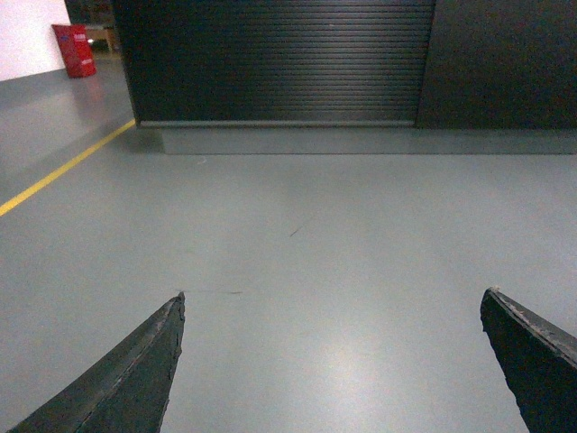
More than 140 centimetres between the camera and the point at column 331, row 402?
Nope.
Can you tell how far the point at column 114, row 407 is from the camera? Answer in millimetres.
Approximately 67 millimetres.
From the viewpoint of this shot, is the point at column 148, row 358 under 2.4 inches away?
Nope.
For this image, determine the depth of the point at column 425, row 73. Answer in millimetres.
Approximately 1573 millimetres.
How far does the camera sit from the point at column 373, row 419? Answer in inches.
Approximately 26.2 inches.
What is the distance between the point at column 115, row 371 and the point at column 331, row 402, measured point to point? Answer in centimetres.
Approximately 71.0 centimetres.
